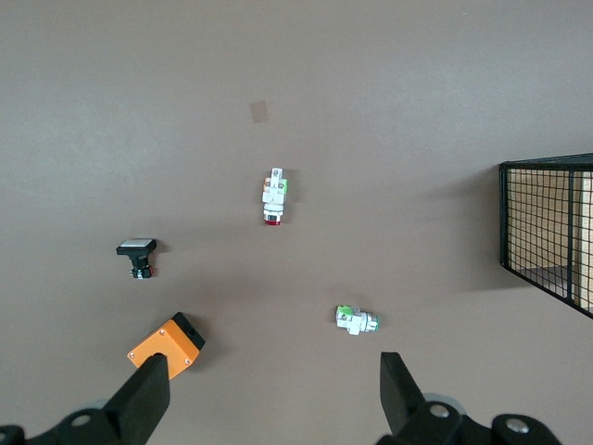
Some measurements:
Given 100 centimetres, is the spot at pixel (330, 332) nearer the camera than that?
Yep.
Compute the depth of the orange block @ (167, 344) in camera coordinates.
From the lens, the orange block @ (167, 344) is about 53.1 centimetres away.
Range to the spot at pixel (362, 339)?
The camera is separated from the spot at pixel (362, 339) by 58.6 centimetres.
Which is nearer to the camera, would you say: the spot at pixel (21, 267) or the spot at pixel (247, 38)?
Comparing the spot at pixel (21, 267) with the spot at pixel (247, 38), the nearer to the camera is the spot at pixel (247, 38).
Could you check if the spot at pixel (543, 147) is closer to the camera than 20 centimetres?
Nope.
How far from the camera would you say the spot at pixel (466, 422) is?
The spot at pixel (466, 422) appears at a camera distance of 10.4 centimetres.
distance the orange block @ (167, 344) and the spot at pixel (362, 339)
The vector from the orange block @ (167, 344) to the spot at pixel (362, 339) has a length of 30.5 centimetres.
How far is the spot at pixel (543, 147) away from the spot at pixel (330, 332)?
Between the spot at pixel (543, 147) and the spot at pixel (330, 332), the distance is 42.2 centimetres.
